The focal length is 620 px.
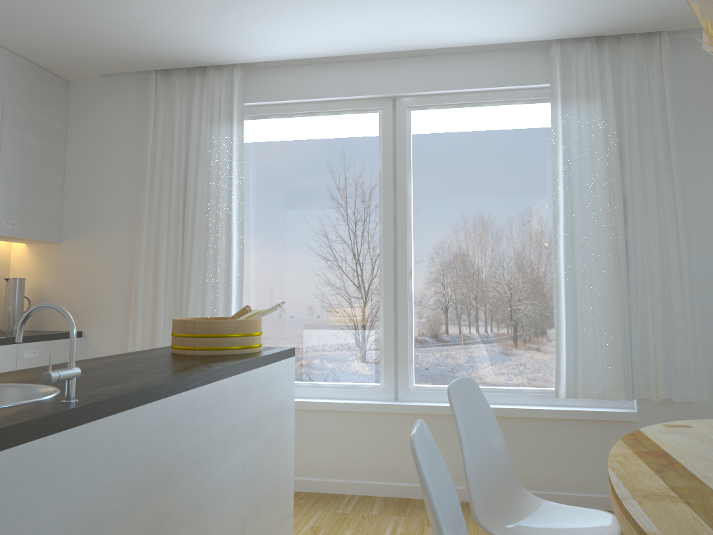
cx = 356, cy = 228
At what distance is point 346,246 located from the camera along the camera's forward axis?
3.97 m

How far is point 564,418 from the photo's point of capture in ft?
11.4

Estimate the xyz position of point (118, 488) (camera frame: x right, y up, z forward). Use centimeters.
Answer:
(-55, -60, 142)

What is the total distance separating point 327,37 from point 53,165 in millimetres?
2099

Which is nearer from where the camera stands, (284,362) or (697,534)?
(697,534)

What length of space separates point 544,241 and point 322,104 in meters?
1.67

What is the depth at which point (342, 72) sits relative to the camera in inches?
158

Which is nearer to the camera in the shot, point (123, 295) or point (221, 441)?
point (221, 441)

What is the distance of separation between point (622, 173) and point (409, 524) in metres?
2.28

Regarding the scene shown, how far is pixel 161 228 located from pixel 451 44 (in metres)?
2.18

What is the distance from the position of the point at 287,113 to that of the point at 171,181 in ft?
2.93

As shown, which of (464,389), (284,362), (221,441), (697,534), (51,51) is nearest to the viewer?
(697,534)

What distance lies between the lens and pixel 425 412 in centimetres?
363

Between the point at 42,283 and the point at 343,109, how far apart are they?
7.87 ft

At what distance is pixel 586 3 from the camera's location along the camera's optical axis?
322 cm

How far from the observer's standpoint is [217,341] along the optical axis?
2453 mm

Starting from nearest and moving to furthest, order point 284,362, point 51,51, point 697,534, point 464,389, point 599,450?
point 697,534 → point 464,389 → point 284,362 → point 599,450 → point 51,51

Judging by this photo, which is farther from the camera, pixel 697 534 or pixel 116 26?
pixel 116 26

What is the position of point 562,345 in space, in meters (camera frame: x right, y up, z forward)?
(1.17, -0.67, 3.51)

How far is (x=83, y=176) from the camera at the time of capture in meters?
4.29

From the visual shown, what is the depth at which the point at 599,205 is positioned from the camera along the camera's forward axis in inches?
139

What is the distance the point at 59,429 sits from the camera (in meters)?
1.23

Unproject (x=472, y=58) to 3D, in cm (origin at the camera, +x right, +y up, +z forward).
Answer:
(72, 106, 385)
